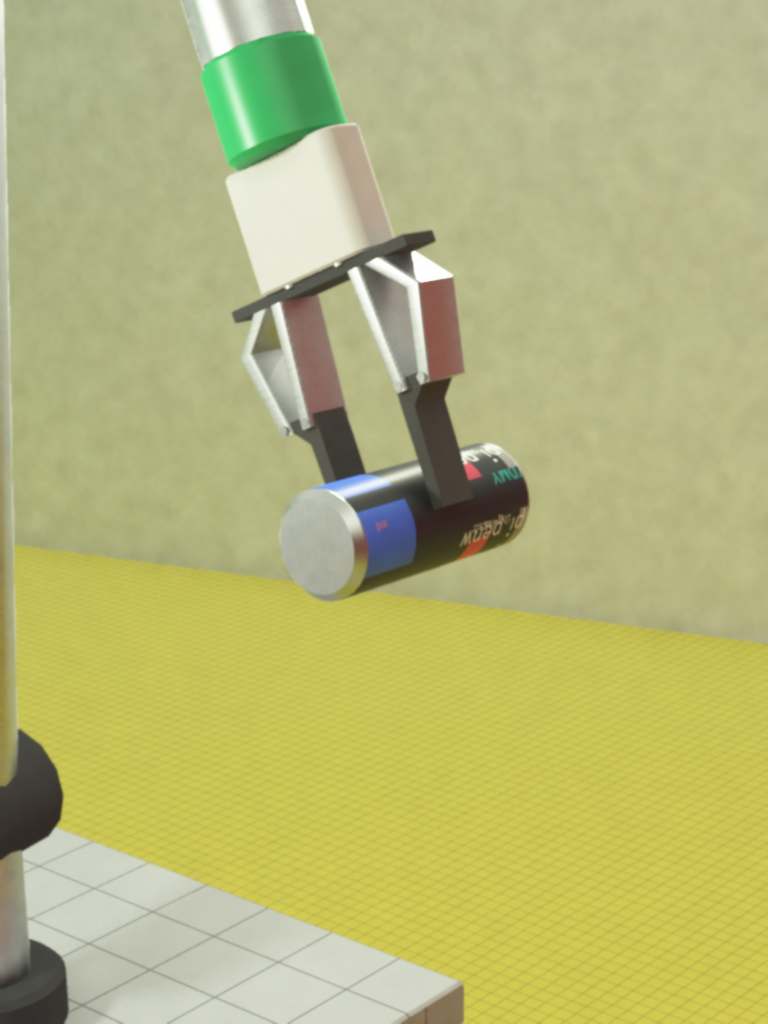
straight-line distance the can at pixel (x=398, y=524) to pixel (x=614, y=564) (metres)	3.61
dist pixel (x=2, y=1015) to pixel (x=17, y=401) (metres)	4.00
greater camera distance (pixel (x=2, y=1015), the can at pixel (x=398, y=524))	pixel (x=2, y=1015)
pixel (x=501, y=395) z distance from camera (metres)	4.58
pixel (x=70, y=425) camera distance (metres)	5.10
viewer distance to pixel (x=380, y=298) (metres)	1.02
